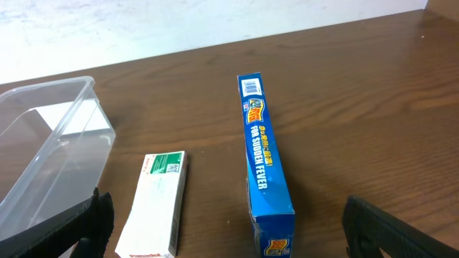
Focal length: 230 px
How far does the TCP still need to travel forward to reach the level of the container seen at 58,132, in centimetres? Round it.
14 centimetres
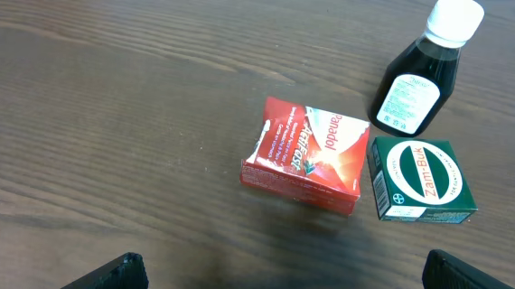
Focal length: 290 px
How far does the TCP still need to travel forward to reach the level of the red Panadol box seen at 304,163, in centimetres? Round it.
11 centimetres
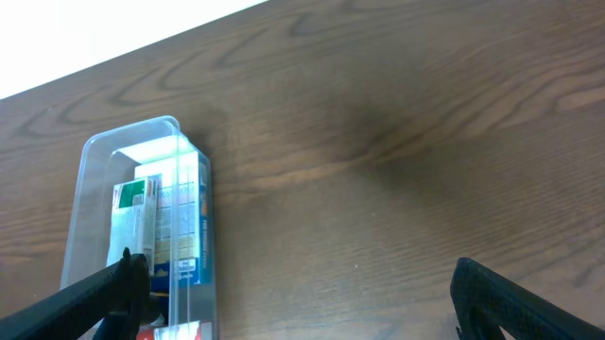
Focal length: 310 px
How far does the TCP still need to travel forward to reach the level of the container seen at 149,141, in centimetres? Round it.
30 centimetres
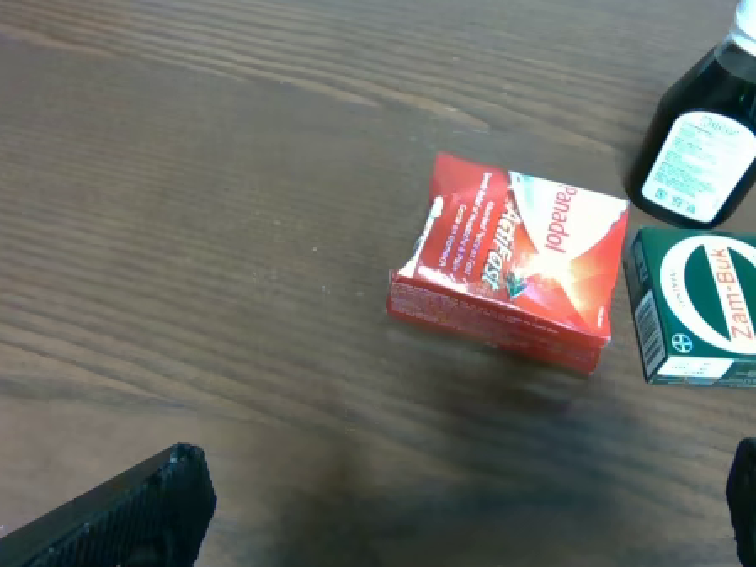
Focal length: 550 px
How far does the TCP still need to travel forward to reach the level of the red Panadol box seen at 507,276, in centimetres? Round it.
11 centimetres
